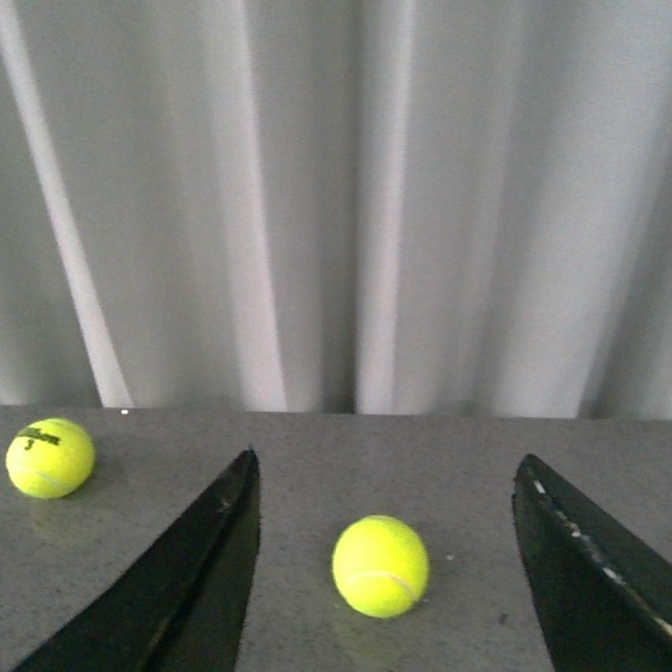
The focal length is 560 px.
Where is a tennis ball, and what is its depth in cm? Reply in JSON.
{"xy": [380, 559], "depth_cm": 37.5}
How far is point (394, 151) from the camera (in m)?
0.440
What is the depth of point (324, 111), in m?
0.463
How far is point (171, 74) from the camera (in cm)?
44.1
